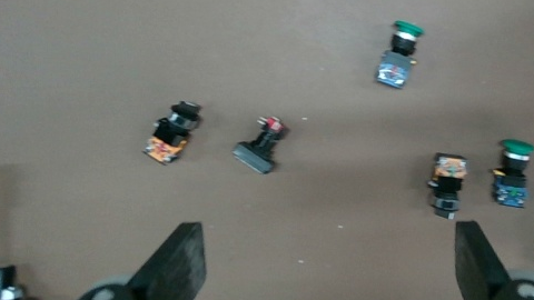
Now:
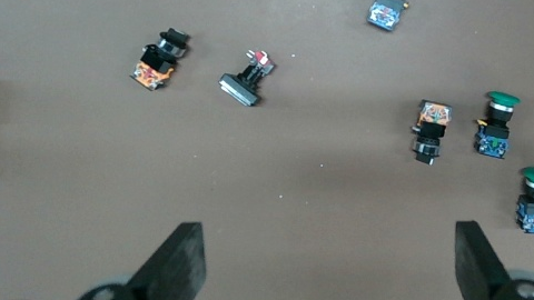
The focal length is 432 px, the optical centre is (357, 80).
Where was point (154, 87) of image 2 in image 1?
[167, 161]
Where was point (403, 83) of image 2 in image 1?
[416, 138]
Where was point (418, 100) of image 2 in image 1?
[433, 154]
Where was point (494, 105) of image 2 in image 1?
[509, 154]
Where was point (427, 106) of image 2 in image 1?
[443, 160]
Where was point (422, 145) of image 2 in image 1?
[440, 199]
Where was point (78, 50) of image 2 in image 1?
[89, 128]
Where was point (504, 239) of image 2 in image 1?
hidden
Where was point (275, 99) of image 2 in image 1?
[289, 163]
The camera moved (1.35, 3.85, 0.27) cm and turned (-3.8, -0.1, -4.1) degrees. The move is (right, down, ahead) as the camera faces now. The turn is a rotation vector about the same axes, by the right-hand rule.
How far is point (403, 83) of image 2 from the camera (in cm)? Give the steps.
In image 1: (416, 138)
Lens distortion: small
Without the rotation = (416, 138) rotated by (3.8, 0.1, 4.1) degrees = (413, 113)
Shift in y = 113 - 83 = 30 px
Pixels from centre = 113 - 80 = 33 px
Depth = (focal length * move down - pixels from centre * move ahead) / shift = (432 * 3.85 - 33 * 0.27) / 30 = (1663.2 - 8.91) / 30 = 1654.29 / 30 = 55.1 cm
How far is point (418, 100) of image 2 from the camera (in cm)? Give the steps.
In image 1: (433, 154)
Lens distortion: small
Without the rotation = (433, 154) rotated by (3.8, 0.1, 4.1) degrees = (429, 130)
Shift in y = 130 - 100 = 30 px
Pixels from centre = 130 - 80 = 50 px
Depth = (focal length * move down - pixels from centre * move ahead) / shift = (432 * 3.85 - 50 * 0.27) / 30 = (1663.2 - 13.5) / 30 = 1649.7 / 30 = 55.0 cm
